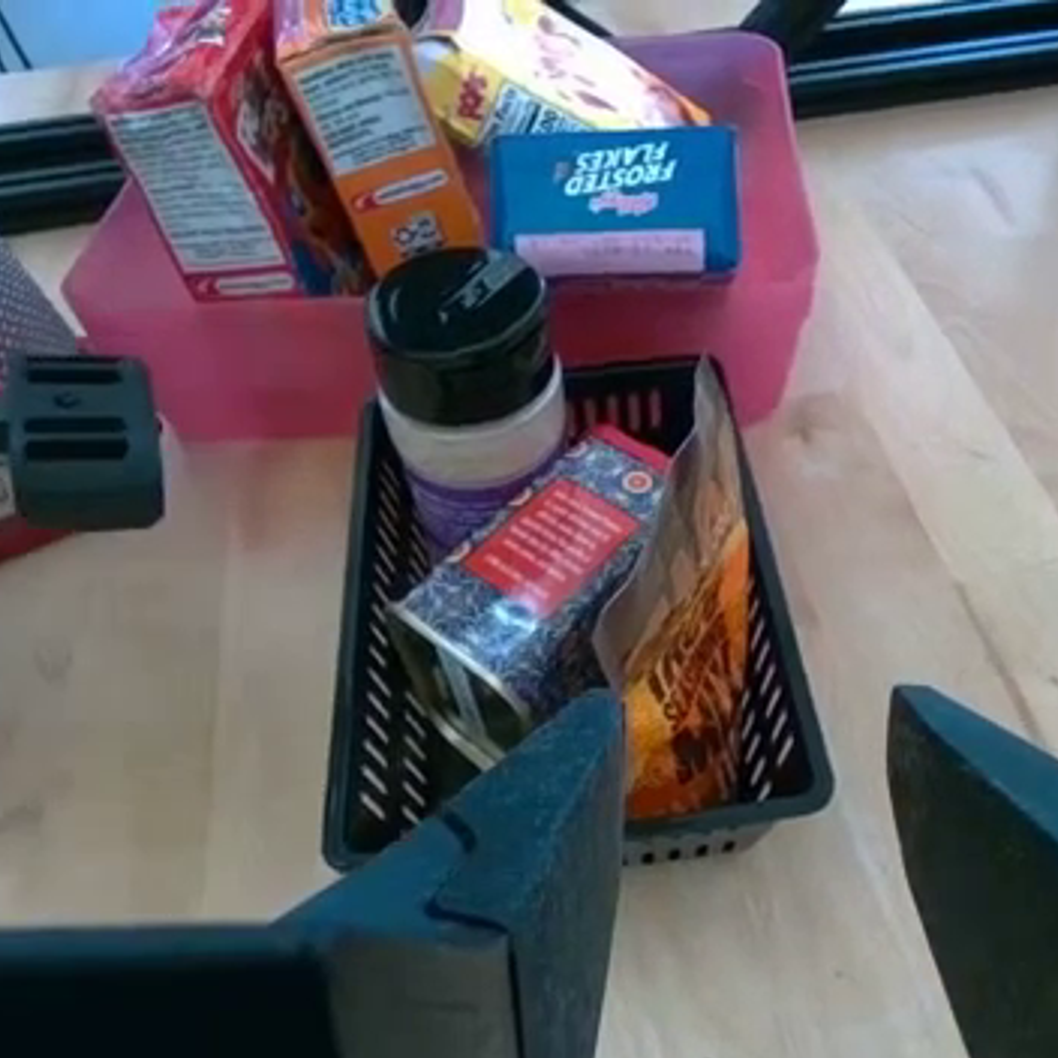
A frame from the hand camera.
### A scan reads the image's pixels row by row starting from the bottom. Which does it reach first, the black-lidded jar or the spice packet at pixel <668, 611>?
The spice packet.

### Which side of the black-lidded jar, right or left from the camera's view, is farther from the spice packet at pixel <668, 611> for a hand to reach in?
Left.

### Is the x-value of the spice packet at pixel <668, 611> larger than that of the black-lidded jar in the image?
Yes.

